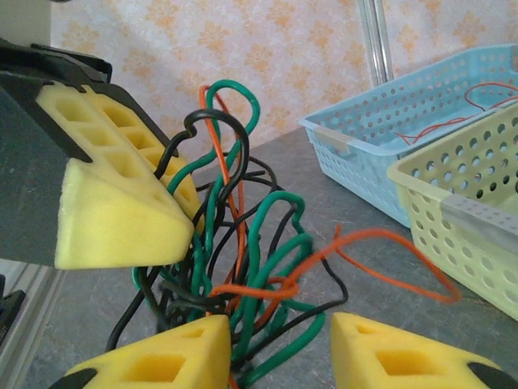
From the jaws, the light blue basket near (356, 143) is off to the right as seen in the photo.
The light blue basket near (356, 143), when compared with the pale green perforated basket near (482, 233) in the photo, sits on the left.
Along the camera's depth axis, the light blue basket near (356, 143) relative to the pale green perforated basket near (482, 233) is farther.
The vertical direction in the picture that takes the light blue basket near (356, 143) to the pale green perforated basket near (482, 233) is down.
